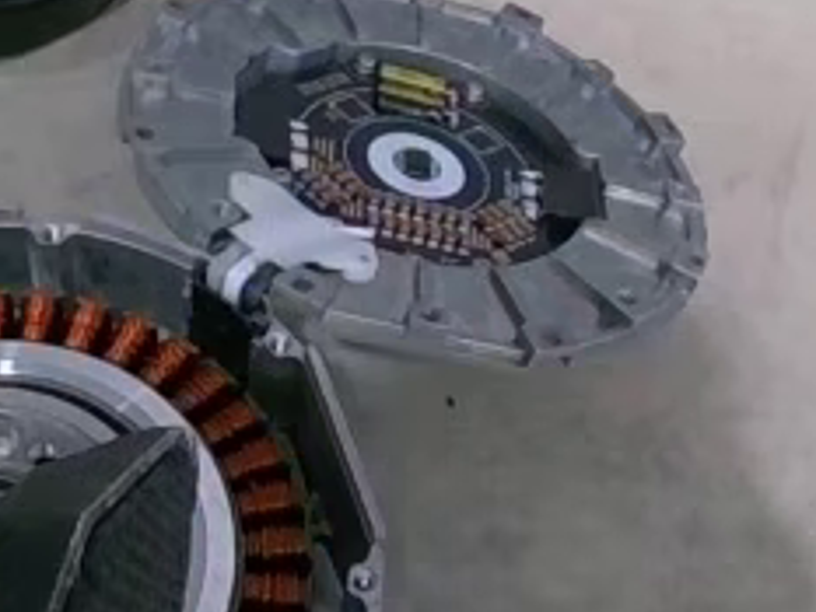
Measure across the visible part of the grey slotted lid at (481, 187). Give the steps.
Real size: about 9.2 cm
Edge pixels: (122, 94), (705, 246)
Size in the image = sqrt((705 - 122)^2 + (246 - 94)^2) = 602 px
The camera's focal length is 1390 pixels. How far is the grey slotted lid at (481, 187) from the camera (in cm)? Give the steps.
Distance = focal length * real size / size in the image = 1390 * 9.2 / 602 = 21.2 cm
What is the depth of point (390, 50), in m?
0.231
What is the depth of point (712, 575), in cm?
19.4
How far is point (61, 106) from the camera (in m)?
0.220
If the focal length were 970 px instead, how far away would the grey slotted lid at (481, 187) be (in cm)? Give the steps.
Distance = focal length * real size / size in the image = 970 * 9.2 / 602 = 14.8 cm
